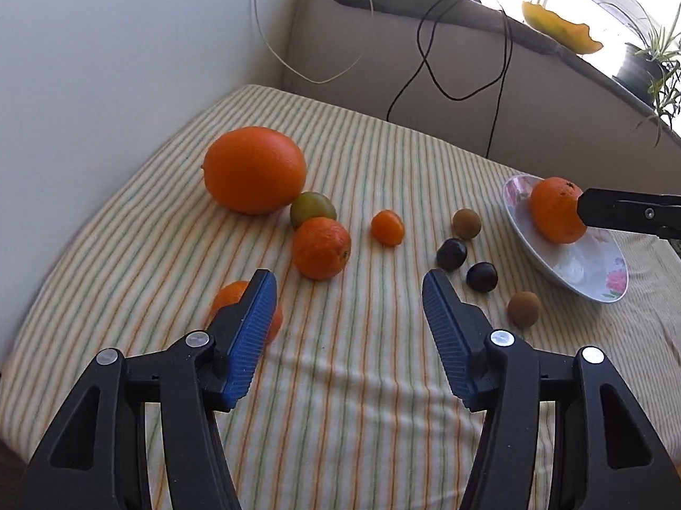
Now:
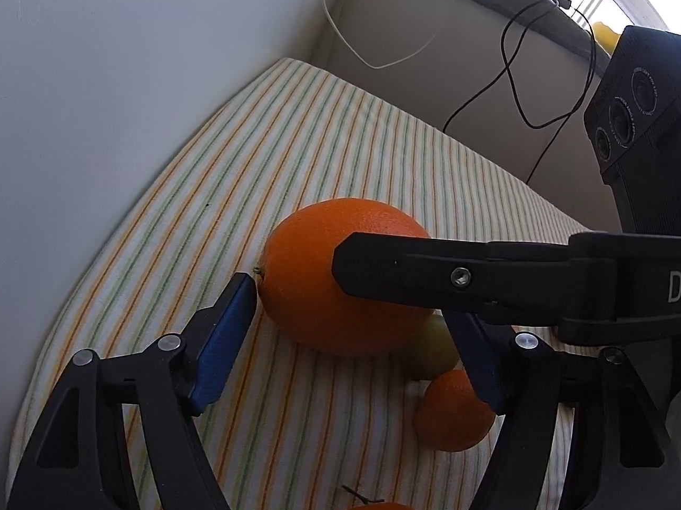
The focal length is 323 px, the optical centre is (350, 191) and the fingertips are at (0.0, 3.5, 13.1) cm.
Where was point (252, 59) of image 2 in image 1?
[217, 88]
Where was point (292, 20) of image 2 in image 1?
[242, 58]
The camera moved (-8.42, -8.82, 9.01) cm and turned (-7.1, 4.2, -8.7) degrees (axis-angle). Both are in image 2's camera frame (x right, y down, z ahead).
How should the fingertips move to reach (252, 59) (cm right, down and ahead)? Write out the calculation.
Match in image 1: (217, 88)
Lens distortion: too large to triangulate
Depth ≈ 21.2 cm
Right of the camera ≈ -7.1 cm
Down from the camera ≈ -9.6 cm
Offset = (right, down, depth) − fingertips = (-7.1, -9.6, 21.2) − (0.0, 3.5, 13.1) = (-7.1, -13.1, 8.1) cm
Between the fingers? no
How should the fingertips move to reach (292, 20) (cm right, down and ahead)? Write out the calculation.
Match in image 1: (242, 58)
Lens distortion: too large to triangulate
Depth ≈ 25.0 cm
Right of the camera ≈ -5.0 cm
Down from the camera ≈ -14.9 cm
Offset = (right, down, depth) − fingertips = (-5.0, -14.9, 25.0) − (0.0, 3.5, 13.1) = (-5.0, -18.4, 11.9) cm
Between the fingers? no
